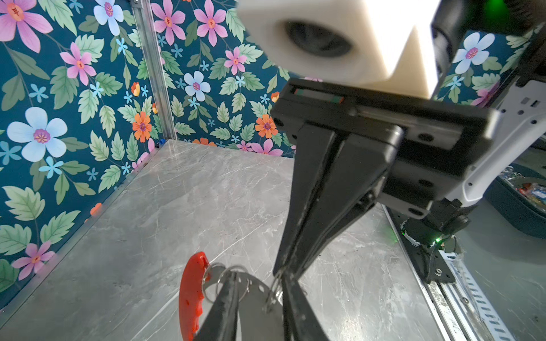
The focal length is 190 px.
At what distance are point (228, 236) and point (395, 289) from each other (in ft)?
1.175

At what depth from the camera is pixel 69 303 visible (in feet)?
1.029

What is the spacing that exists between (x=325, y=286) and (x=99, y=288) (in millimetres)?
411

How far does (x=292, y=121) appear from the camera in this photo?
0.117 metres

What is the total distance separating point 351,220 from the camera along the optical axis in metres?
0.124

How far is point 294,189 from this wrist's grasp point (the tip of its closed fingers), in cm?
4.7

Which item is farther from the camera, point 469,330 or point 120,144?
point 120,144

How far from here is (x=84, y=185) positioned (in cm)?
43.1

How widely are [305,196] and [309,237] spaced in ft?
0.063

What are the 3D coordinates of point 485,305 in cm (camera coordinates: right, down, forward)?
(43.5, 23.9, 37.0)

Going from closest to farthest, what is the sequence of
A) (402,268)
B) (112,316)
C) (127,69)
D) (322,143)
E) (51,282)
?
(322,143) < (112,316) < (51,282) < (402,268) < (127,69)

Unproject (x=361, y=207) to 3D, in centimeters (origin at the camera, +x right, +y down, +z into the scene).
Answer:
(6.3, 2.1, 12.1)

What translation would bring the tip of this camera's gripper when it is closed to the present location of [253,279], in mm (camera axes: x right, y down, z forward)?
(-4, 6, 15)

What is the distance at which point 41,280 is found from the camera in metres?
0.341

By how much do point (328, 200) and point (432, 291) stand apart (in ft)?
1.555

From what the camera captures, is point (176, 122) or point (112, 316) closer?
point (112, 316)

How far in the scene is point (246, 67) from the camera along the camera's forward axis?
0.581 m

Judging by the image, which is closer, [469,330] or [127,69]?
[469,330]

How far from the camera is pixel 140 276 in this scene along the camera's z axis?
13.92 inches

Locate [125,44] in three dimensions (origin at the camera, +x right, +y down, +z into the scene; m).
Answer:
(-0.352, -0.313, 0.496)

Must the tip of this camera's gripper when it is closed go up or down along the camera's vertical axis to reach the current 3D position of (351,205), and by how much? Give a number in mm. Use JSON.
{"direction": "up", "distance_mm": 36}

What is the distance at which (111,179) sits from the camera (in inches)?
19.84

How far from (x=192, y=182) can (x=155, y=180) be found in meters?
0.102

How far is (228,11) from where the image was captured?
0.505 meters

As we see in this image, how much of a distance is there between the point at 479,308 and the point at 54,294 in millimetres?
771

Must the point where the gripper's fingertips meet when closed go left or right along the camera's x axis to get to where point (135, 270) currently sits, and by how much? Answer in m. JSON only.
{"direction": "left", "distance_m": 0.238}

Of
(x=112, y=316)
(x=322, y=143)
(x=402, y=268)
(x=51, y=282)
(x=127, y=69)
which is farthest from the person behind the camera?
(x=127, y=69)
